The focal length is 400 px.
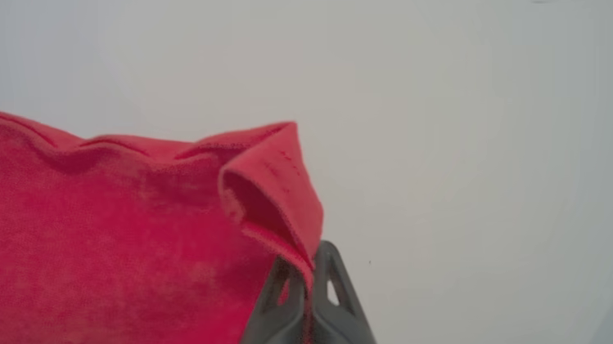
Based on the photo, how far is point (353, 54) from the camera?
11.90 inches

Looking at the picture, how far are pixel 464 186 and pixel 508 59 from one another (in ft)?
0.32

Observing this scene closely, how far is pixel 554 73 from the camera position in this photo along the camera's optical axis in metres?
0.29

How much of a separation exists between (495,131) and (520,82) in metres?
0.04

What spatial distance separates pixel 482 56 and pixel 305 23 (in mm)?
130

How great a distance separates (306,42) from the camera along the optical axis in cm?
30.4

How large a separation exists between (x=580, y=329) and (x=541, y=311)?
0.116 ft

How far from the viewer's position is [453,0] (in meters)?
0.29

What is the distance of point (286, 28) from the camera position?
0.996ft

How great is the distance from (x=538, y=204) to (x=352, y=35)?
190 millimetres

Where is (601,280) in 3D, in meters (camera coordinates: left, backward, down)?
(-0.230, -0.311, 0.085)

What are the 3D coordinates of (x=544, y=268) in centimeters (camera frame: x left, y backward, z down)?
(-18.7, -31.5, 7.6)

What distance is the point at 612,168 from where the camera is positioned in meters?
0.29

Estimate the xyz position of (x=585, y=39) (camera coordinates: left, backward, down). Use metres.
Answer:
(-0.193, -0.279, -0.092)

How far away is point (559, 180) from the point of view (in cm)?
30.0

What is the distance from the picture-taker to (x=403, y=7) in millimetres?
291

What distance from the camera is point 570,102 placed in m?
0.29

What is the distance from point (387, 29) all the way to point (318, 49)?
0.05 metres
